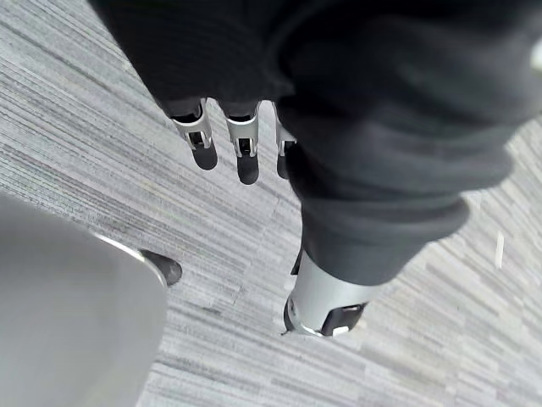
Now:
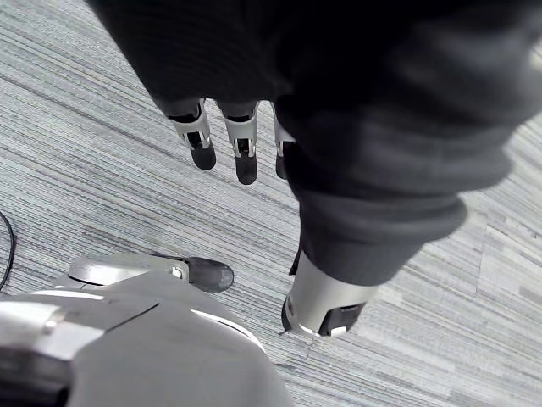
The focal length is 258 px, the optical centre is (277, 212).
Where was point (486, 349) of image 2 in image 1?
[394, 312]
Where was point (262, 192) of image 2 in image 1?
hidden
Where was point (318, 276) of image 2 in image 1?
on the gripper
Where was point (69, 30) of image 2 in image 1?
out of view
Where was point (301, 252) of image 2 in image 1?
on the gripper
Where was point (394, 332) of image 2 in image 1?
hidden
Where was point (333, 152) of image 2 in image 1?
on the gripper
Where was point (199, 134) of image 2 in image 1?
on the gripper
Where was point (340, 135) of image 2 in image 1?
on the gripper
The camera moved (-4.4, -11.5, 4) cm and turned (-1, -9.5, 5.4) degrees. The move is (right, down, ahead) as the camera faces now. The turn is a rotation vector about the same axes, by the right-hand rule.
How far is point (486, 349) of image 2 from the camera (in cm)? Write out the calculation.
Match in image 1: (394, 312)
Lens distortion: small
Corrected for the turn = (394, 312) rotated by (1, 9.5, -5.4) degrees = (459, 302)
Disparity in y = 302 - 349 = -47 px
Pixels from centre = 302 - 212 = 90 px
Depth = (focal length × move down - pixels from centre × move ahead) / disparity = (258 × (-11.5) - 90 × 4) / (-47) = (-2967 - 360) / (-47) = -3327 / (-47) = 70.8 cm
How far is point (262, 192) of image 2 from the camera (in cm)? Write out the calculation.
Match in image 1: hidden, so can't triangulate
Estimated depth ≈ 58.2 cm
